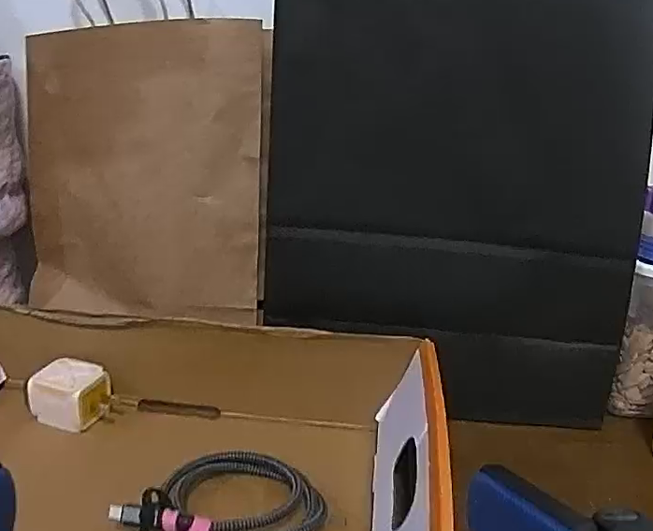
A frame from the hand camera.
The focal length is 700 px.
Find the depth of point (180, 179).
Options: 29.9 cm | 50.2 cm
50.2 cm
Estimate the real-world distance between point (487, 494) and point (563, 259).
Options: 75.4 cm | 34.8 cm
34.8 cm
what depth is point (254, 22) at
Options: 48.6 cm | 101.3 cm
48.6 cm
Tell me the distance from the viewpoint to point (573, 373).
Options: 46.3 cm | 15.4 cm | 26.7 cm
46.3 cm
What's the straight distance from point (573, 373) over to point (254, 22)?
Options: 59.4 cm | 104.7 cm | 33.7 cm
33.7 cm
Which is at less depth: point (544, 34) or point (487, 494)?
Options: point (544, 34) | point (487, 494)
point (487, 494)
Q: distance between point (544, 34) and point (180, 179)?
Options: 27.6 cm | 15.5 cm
27.6 cm
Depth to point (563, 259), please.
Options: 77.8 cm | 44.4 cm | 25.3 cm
44.4 cm
